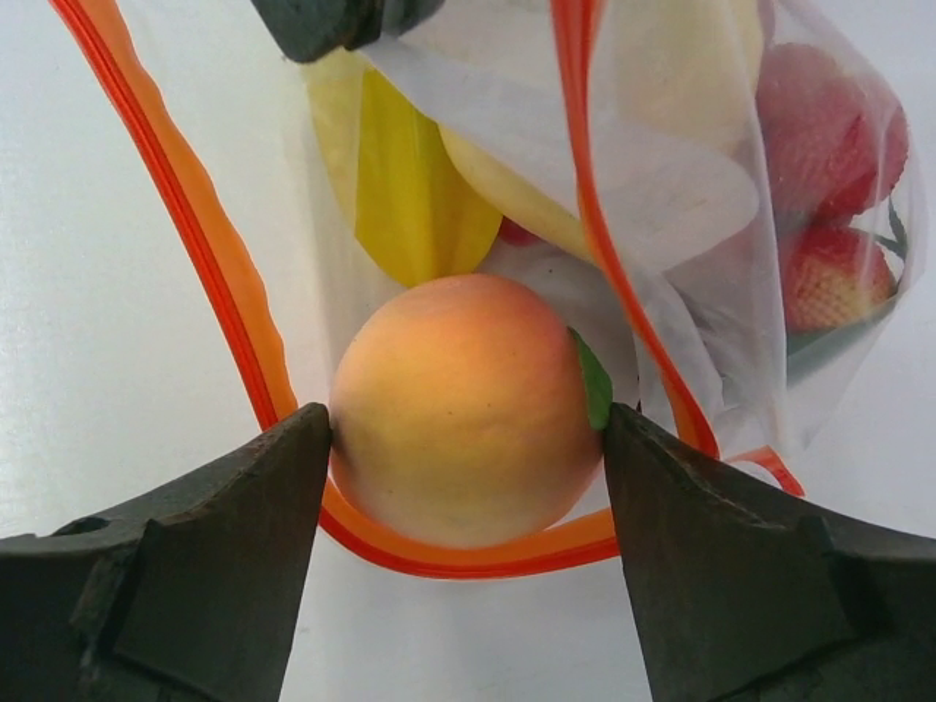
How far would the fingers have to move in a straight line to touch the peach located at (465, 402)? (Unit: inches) Looks like 1.0 in.
